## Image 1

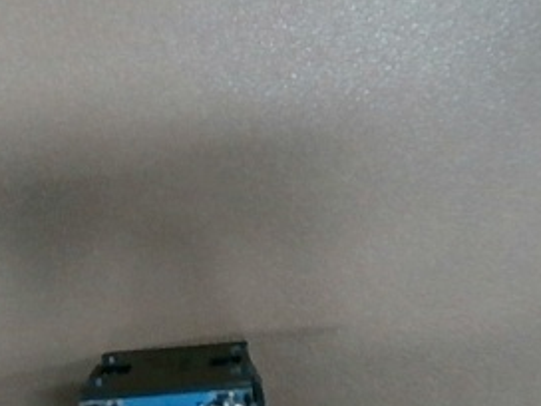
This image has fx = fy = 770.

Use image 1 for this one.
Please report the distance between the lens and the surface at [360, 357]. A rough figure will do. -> about 17 centimetres
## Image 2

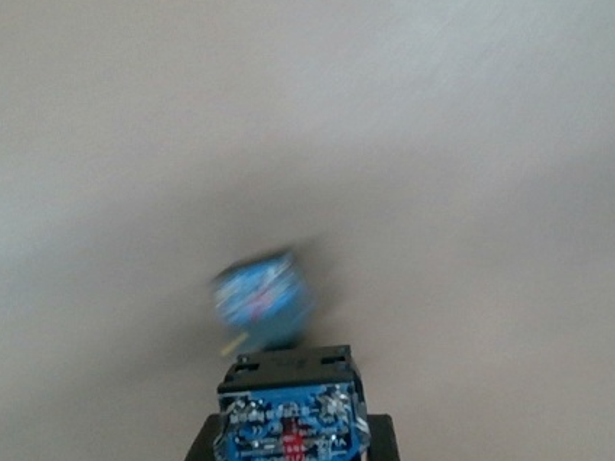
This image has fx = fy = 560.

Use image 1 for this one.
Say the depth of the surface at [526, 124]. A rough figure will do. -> about 17 centimetres
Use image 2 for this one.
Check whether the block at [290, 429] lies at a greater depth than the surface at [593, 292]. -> no
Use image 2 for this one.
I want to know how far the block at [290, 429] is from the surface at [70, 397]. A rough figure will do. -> about 24 centimetres
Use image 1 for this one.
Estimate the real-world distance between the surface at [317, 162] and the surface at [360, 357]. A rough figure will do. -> about 4 centimetres
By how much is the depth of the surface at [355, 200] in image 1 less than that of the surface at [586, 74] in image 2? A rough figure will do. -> 10 centimetres
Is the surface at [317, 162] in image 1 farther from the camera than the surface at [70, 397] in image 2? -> no
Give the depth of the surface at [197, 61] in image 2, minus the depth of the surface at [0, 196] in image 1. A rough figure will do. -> 12 centimetres
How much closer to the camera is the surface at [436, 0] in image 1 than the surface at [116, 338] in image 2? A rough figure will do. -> 15 centimetres
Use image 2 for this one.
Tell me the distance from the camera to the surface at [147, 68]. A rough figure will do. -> about 29 centimetres
